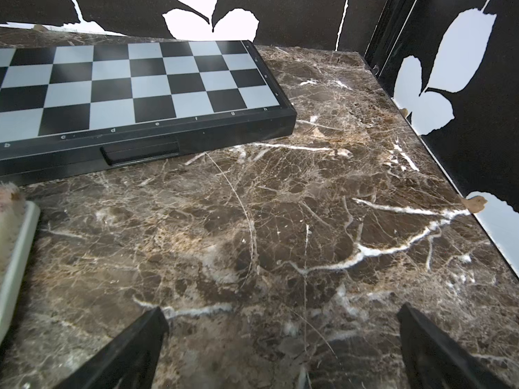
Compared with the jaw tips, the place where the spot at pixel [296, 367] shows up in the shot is lower.
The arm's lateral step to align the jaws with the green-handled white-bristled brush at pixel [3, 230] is 16.2 centimeters left.
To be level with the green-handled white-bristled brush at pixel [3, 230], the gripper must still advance 4.8 centimeters.
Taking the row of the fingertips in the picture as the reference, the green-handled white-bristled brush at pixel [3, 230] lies above it.
